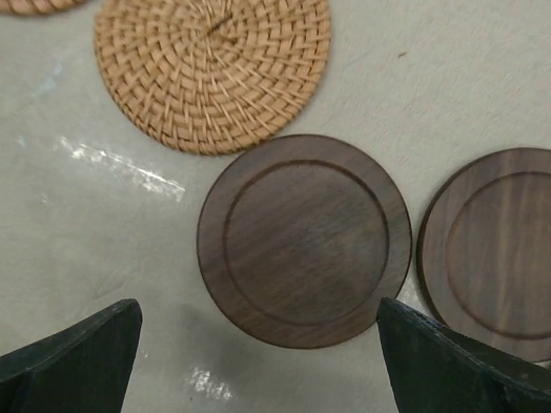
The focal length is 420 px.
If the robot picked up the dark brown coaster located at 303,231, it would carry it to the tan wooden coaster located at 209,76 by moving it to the left in the frame.
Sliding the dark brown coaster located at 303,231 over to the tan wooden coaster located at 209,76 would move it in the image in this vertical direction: up.
